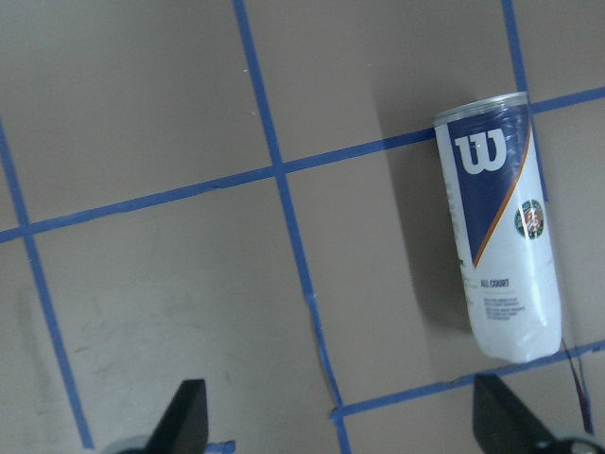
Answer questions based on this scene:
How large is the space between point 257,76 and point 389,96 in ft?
0.398

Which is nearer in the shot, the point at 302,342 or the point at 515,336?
the point at 515,336

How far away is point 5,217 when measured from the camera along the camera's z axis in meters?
0.398

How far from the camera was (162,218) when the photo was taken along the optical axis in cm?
40.3

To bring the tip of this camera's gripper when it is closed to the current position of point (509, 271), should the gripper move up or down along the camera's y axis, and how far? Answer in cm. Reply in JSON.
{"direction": "up", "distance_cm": 2.3}

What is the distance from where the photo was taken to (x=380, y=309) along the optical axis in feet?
1.371

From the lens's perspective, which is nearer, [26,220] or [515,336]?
[515,336]

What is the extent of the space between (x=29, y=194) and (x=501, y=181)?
0.405 meters

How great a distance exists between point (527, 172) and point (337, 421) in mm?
284

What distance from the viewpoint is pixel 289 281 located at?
41.3 cm

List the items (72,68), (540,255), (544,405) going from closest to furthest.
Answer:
(540,255), (72,68), (544,405)

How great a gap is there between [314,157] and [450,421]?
290 millimetres

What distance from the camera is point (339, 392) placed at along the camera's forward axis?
424mm

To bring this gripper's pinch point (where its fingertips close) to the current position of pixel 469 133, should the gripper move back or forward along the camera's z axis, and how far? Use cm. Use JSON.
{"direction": "forward", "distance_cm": 17.8}

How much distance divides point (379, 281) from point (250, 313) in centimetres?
12.6

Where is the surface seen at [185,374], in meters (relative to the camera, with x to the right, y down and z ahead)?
(-0.112, 0.138, 0.417)

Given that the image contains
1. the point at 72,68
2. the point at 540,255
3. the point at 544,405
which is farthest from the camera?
the point at 544,405

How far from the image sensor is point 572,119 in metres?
0.407

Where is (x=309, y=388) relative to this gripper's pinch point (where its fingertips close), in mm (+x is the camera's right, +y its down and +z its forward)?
(-7, 96, 262)

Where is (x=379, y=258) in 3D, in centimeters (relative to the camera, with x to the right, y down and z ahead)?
(7.1, 2.8, 41.3)

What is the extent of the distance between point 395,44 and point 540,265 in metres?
0.227

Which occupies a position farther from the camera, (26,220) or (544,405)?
(544,405)

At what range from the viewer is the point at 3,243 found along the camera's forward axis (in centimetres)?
40.0

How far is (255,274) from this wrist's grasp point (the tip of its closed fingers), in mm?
257

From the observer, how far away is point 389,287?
0.416 meters

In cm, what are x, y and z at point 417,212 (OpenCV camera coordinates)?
(10.6, -1.5, 41.1)

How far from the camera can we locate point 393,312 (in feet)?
1.374
